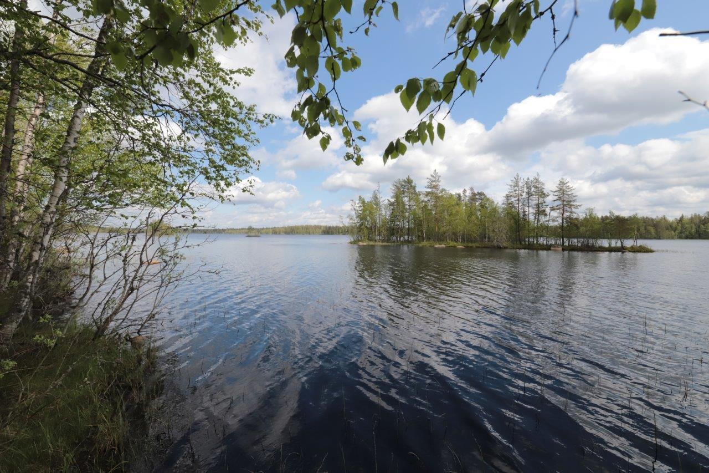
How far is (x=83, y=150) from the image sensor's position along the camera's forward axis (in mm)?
7422

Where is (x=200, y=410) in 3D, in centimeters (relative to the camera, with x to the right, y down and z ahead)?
(-398, 447, 684)

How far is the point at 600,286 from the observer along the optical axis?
2277 centimetres

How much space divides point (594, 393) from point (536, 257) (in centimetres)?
4648

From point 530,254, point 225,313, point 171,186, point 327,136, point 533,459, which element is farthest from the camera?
point 530,254

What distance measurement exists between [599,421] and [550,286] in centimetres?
1917

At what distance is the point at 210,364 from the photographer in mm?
9250

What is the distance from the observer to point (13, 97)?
6078mm

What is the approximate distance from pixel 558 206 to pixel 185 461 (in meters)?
87.0

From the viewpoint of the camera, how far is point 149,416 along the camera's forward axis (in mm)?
6438

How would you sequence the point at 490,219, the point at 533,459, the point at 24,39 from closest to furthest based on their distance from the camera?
the point at 24,39
the point at 533,459
the point at 490,219

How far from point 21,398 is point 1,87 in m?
5.79

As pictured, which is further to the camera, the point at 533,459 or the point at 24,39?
the point at 533,459

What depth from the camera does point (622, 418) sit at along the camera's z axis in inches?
262

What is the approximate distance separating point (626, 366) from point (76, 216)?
17750 millimetres

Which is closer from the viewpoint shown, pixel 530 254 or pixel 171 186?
pixel 171 186

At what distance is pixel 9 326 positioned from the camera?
6.29 meters

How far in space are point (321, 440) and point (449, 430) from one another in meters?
3.02

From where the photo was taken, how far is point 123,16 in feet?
5.51

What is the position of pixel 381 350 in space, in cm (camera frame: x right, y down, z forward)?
(106, 451, 1048)

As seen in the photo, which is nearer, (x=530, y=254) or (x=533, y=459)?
(x=533, y=459)

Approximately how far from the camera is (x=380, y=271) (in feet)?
99.9

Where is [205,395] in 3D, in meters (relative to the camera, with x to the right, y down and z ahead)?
(-4.18, 4.47, 7.46)
